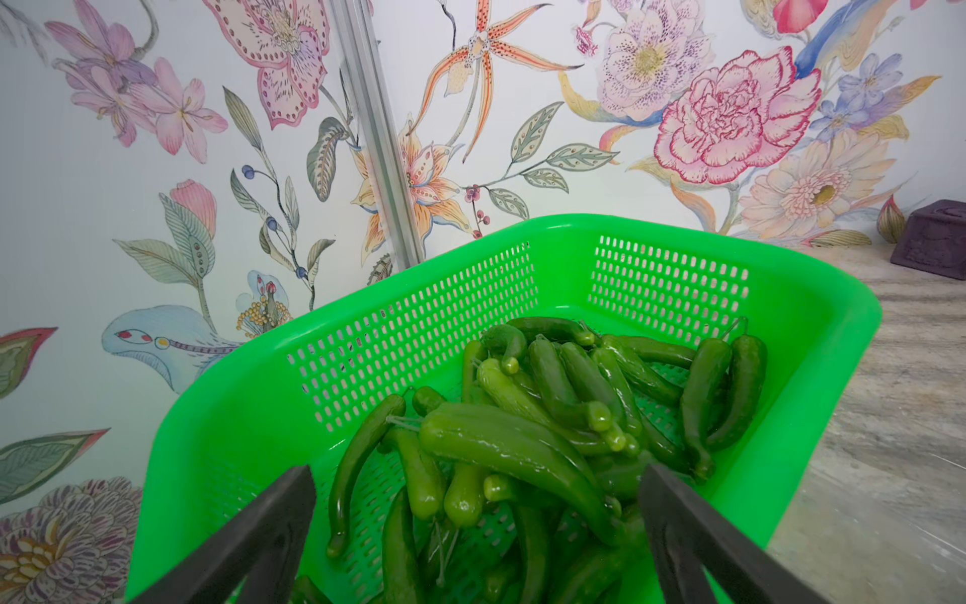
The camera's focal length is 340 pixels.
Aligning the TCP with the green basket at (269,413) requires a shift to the left.
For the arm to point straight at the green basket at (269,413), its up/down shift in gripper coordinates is 83 mm down.
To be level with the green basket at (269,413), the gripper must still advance 108 mm.
